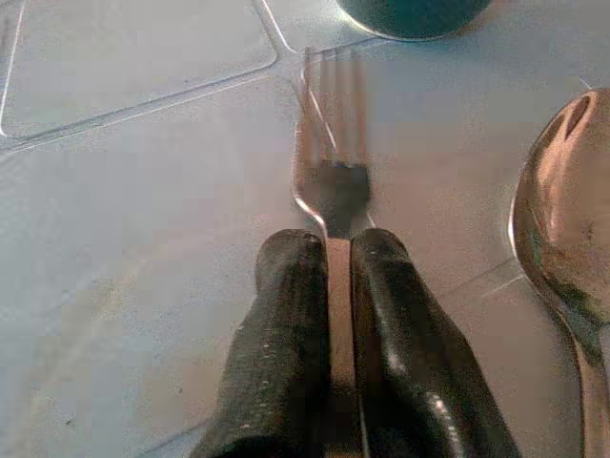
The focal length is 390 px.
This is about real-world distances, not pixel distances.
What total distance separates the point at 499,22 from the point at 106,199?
0.170 m

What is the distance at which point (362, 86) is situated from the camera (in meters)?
0.140

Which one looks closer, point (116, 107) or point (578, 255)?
point (578, 255)

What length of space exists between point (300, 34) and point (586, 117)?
104mm

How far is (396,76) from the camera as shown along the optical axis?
144mm

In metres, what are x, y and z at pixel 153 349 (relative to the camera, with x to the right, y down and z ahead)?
(-0.037, 0.032, 0.095)

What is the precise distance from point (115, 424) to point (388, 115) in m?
0.120

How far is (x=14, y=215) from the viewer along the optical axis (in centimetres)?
10.8

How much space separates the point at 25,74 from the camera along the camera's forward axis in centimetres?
13.1

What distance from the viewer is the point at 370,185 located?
12.0cm

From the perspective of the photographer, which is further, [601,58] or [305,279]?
[601,58]

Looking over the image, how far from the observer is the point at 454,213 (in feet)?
0.384

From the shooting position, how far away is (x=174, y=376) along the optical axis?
9.2 cm

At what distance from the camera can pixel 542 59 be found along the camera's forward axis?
154mm

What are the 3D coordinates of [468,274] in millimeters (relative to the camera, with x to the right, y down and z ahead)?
(47, 15, 108)

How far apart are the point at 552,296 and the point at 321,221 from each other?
66mm

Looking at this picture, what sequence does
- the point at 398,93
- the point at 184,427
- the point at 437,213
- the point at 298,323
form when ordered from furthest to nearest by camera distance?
the point at 398,93 > the point at 437,213 > the point at 184,427 > the point at 298,323

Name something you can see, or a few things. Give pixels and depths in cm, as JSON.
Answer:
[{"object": "spoon", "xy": [559, 219], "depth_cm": 10.6}]
